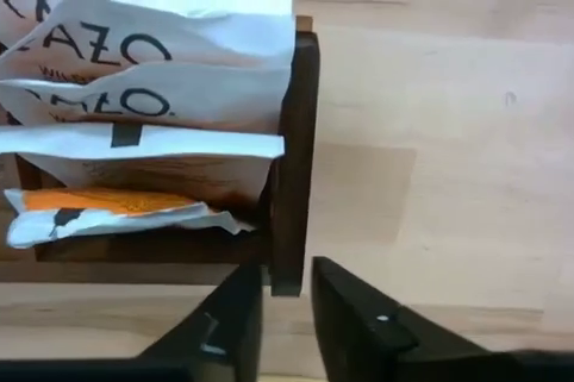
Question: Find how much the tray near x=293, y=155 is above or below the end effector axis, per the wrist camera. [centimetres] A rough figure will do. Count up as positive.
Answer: +3

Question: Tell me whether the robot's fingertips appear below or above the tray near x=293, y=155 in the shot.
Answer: below

